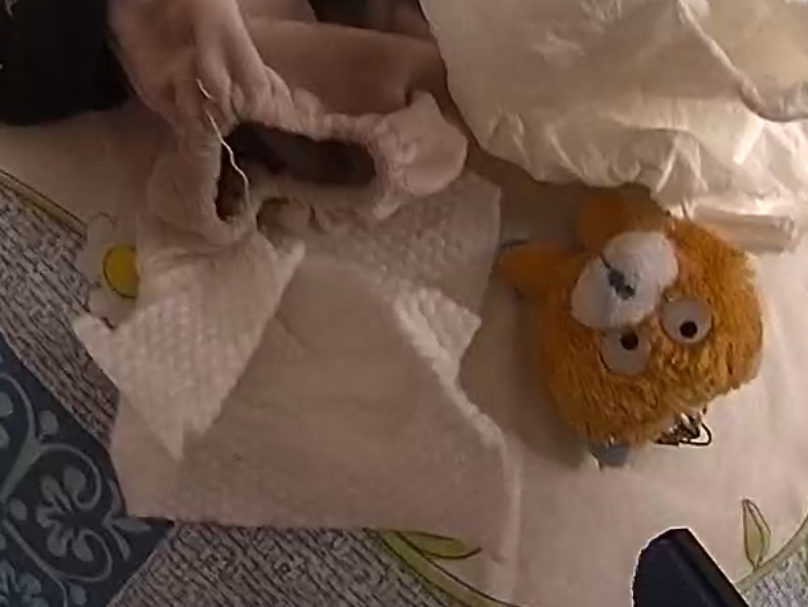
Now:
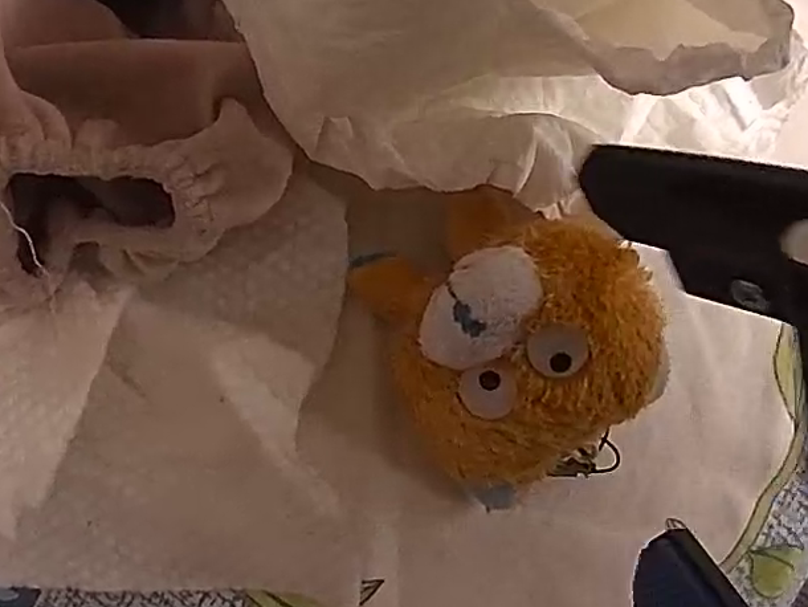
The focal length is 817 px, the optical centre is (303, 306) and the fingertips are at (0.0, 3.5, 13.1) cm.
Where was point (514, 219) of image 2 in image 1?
[642, 216]
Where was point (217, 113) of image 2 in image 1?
[411, 97]
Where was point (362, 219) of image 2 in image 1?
[513, 207]
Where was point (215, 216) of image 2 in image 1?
[407, 183]
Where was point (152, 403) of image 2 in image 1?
[312, 350]
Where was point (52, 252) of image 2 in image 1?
[245, 202]
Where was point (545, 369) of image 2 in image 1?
[676, 335]
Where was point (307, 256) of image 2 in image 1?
[462, 234]
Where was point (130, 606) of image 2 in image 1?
[262, 541]
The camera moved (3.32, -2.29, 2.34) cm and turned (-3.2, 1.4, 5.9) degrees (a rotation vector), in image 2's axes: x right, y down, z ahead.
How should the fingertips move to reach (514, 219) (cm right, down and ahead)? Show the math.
Match in image 1: (642, 216)
Lens distortion: too large to triangulate
Estimated depth ~ 16.1 cm
Right of the camera ~ 4.3 cm
Down from the camera ~ -1.8 cm
Offset = (right, down, depth) - fingertips = (4.3, -1.8, 16.1) - (0.0, 3.5, 13.1) = (4.3, -5.3, 3.0) cm
Between the fingers? no
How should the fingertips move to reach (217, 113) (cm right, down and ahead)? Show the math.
Match in image 1: (411, 97)
Lens distortion: small
Without the rotation = (411, 97) rotated by (3.2, -1.4, -5.9) degrees = (368, 39)
Parallax in x = 368 - 217 = 151 px
Pixels from centre = 368 - 303 = 65 px
Depth = (focal length * move right - pixels from centre * move ahead) / parallax = (817 * 3.32 - 65 * 2.34) / 151 = (2712.44 - 152.1) / 151 = 2560.34 / 151 = 17.0 cm
Right of the camera = (x - centre x) * depth / focal length = (217 - 303) * 17.0 / 817 = -1.8 cm
Down from the camera = (y - centre y) * depth / focal length = (113 - 306) * 17.0 / 817 = -4.0 cm
Offset = (right, down, depth) - fingertips = (-1.8, -4.0, 17.0) - (0.0, 3.5, 13.1) = (-1.8, -7.5, 3.9) cm
Between the fingers? no
